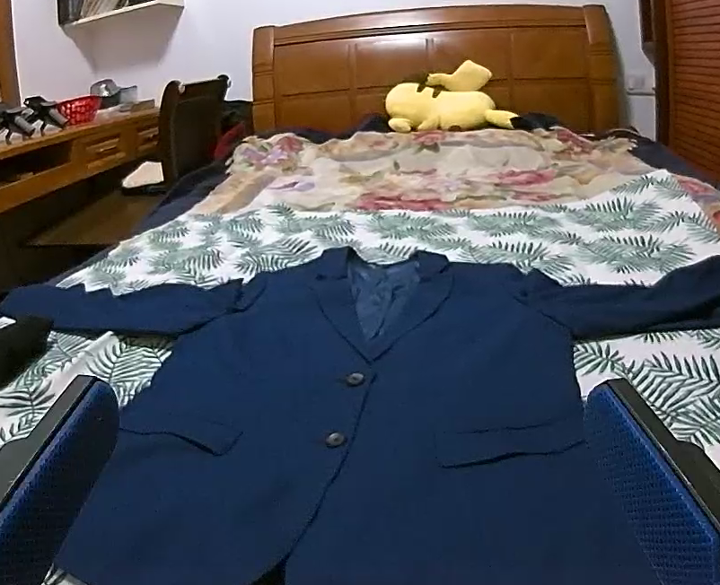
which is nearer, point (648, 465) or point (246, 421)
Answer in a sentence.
Of point (246, 421) and point (648, 465), the one nearer the lens is point (648, 465).

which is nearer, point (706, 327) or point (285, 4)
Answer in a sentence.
Of point (285, 4) and point (706, 327), the one nearer the lens is point (706, 327).

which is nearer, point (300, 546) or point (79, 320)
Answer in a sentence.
Of point (79, 320) and point (300, 546), the one nearer the lens is point (300, 546).

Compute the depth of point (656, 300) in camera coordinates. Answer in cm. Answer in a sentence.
Measured from the camera, point (656, 300) is 62 centimetres away.

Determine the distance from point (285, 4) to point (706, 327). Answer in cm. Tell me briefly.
Straight-line distance, point (285, 4) to point (706, 327): 196 centimetres.

